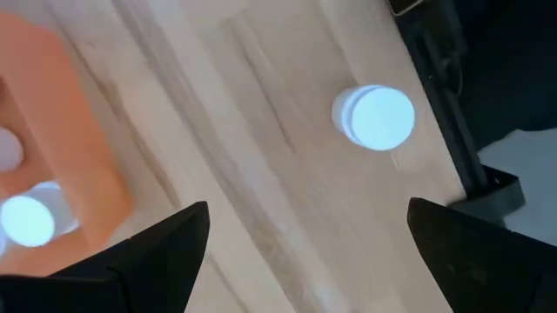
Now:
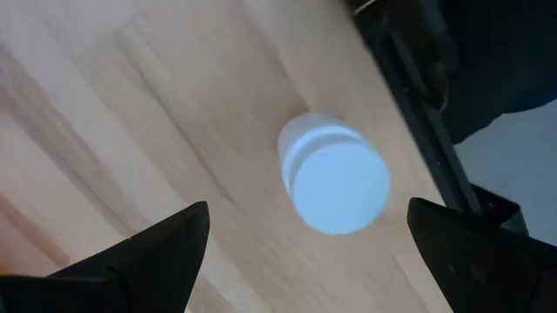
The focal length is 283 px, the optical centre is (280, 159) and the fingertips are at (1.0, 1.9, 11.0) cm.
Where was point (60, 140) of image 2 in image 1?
[182, 94]
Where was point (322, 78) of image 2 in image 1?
[369, 61]
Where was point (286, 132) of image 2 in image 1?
[340, 97]
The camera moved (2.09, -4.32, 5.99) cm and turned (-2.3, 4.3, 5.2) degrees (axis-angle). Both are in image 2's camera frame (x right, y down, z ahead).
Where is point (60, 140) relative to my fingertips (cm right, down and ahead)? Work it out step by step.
Match in image 1: (182, 94)
Lens distortion: small
Without the rotation = (182, 94) rotated by (2.3, -4.3, -5.2) degrees = (150, 90)
Shift in x = 150 - 60 = 90 px
Pixels from centre = 150 - 280 = -130 px
Depth = (focal length · move right - pixels from centre · move ahead) / shift = (283 · 2.09 - (-130) · 5.99) / 90 = (591.47 - (-778.7)) / 90 = 1370.17 / 90 = 15.2 cm
Right of the camera ≈ -12.0 cm
Down from the camera ≈ -1.0 cm
From the fingertips = (right, down, depth) - fingertips = (-12.0, -1.0, 15.2) - (1.0, 1.9, 11.0) = (-13.0, -2.9, 4.2) cm
Is that point where the fingertips would close? no
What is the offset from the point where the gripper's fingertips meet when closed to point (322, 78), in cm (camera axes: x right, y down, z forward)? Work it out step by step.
Match in image 1: (369, 61)
Lens distortion: small
Without the rotation = (369, 61) rotated by (2.3, -4.3, -5.2) degrees = (338, 43)
Shift in y = 43 - 78 = -35 px
Pixels from centre = 43 - 159 = -116 px
Depth = (focal length · move down - pixels from centre · move ahead) / shift = (283 · (-4.32) - (-116) · 5.99) / (-35) = (-1222.56 - (-694.84)) / (-35) = -527.72 / (-35) = 15.1 cm
Right of the camera = (x - centre x) · depth / focal length = (322 - 280) · 15.1 / 283 = 2.2 cm
Down from the camera = (y - centre y) · depth / focal length = (78 - 159) · 15.1 / 283 = -4.3 cm
From the fingertips = (right, down, depth) - fingertips = (2.2, -4.3, 15.1) - (1.0, 1.9, 11.0) = (1.2, -6.2, 4.1) cm
Is that point where the fingertips would close? no
